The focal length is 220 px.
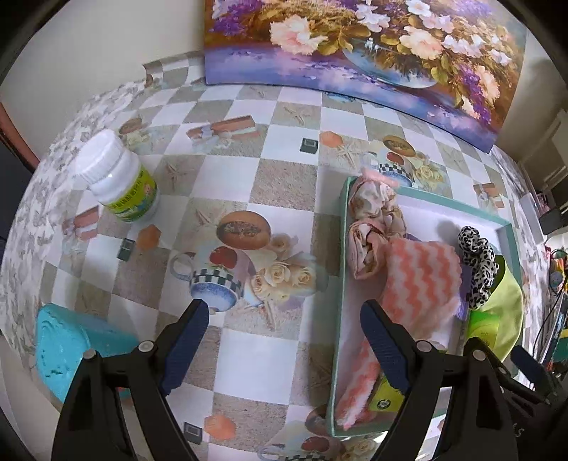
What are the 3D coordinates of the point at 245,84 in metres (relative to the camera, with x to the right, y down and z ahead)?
(-0.064, -0.273, 0.297)

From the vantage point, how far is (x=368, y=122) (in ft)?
0.883

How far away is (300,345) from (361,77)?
15.07 inches

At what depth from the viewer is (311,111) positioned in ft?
0.887

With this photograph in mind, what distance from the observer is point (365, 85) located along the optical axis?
10.58 inches

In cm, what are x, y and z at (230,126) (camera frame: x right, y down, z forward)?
(-7.1, -15.9, 25.7)

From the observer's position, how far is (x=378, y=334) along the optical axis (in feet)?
0.290

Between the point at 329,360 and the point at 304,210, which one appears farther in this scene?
the point at 304,210

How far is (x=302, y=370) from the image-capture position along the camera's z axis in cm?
16.4

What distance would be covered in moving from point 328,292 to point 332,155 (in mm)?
158

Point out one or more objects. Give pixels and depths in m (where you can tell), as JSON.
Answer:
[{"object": "turquoise box", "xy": [67, 350]}, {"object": "white pill bottle", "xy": [117, 181], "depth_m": 0.142}, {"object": "flower painting", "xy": [361, 46]}, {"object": "floral cloth roll", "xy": [373, 227], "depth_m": 0.179}, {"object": "tray", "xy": [340, 269], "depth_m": 0.182}]

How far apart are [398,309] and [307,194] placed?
0.142 m

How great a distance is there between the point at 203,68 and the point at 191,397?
514mm

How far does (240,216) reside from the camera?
0.211m

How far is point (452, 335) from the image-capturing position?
168 mm

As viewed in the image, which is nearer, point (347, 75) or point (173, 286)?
point (173, 286)

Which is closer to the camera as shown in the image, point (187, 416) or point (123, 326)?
point (187, 416)

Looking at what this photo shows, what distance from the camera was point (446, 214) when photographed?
0.704 ft
